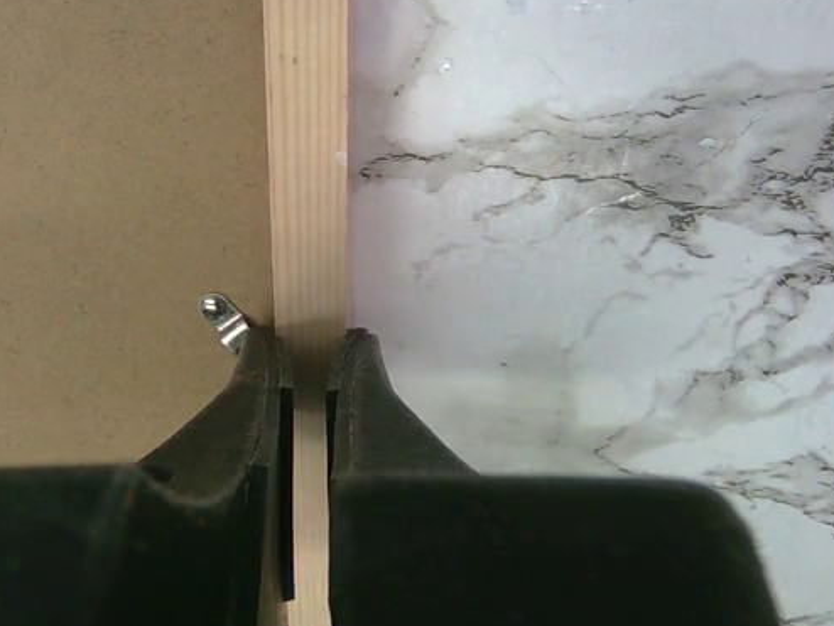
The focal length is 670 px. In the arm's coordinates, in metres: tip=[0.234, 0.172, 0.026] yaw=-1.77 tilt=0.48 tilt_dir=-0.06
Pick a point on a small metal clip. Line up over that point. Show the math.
Small metal clip: at (222, 314)
Where the gripper would land: (321, 351)
Error right in the picture ≈ -0.025 m
Error up in the picture ≈ 0.003 m
Picture right, in the arm's axes = (cos(yaw), sin(yaw)) = (cos(-1.77), sin(-1.77)) = (-0.198, -0.980)
Picture up, in the arm's axes = (-sin(yaw), cos(yaw)) = (0.980, -0.198)
Move = error right · picture right + error up · picture up = -0.025 · (-0.198, -0.980) + 0.003 · (0.980, -0.198) = (0.008, 0.024) m
Target = tip + move = (0.234, 0.172) + (0.008, 0.024) = (0.242, 0.196) m
Distance to move = √(0.008² + 0.024²) = 0.025 m
Lined up before the move (within 0.02 m)? 0.025 ≥ 0.02, so no
